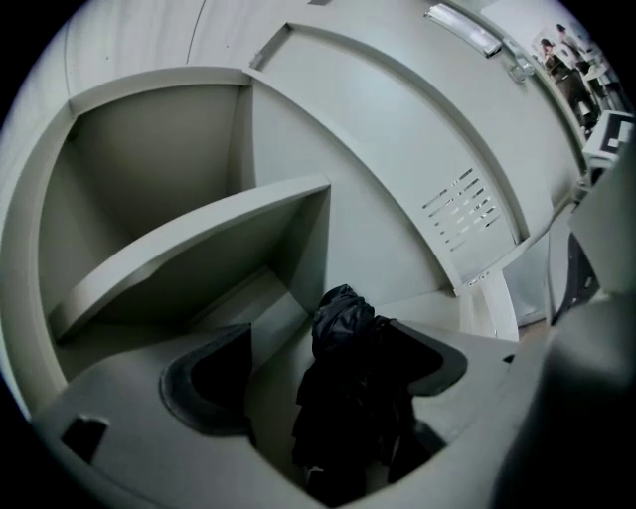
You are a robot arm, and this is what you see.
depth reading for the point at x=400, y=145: 11.7 cm
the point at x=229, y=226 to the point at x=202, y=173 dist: 26.2 cm
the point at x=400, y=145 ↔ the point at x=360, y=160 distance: 4.5 cm
